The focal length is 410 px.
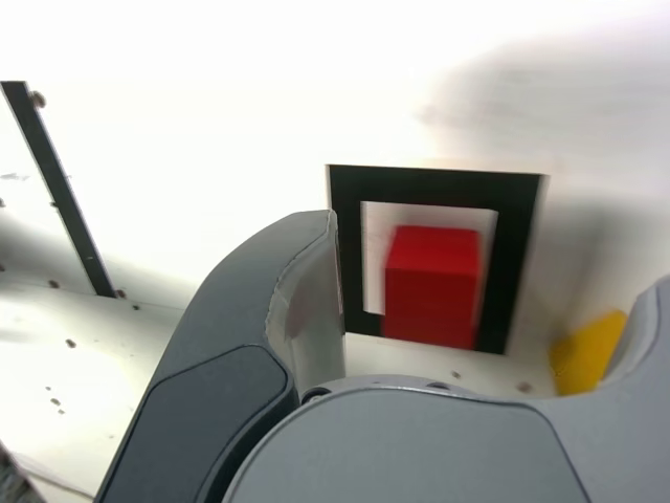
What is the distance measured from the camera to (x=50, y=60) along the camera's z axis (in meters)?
0.211

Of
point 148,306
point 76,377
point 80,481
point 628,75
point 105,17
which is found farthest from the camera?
point 80,481

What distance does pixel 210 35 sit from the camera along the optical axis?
7.12 inches

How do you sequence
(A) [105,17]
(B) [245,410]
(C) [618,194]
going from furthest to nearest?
(A) [105,17], (C) [618,194], (B) [245,410]

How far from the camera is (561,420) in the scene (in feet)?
0.179

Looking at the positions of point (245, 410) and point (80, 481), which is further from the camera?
point (80, 481)

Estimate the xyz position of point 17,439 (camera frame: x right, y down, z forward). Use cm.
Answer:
(-39.1, 23.3, 50.4)

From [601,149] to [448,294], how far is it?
0.083 meters

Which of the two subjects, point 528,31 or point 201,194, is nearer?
point 528,31

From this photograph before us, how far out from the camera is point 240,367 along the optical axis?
0.071m

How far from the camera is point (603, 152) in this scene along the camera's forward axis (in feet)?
0.527

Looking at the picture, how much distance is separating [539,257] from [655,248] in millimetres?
45

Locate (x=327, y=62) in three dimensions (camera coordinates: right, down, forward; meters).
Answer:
(-0.002, -0.081, 0.173)

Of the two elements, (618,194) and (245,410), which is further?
(618,194)

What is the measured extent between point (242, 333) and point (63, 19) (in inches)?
8.26

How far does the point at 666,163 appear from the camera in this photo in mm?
156

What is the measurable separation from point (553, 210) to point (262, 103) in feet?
0.459

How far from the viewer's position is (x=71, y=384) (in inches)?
15.26

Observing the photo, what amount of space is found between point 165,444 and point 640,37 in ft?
0.605

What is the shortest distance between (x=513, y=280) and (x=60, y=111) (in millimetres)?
260

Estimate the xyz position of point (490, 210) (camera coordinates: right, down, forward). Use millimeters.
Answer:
(72, -19, 186)

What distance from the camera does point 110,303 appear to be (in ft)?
0.996

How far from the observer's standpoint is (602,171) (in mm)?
164
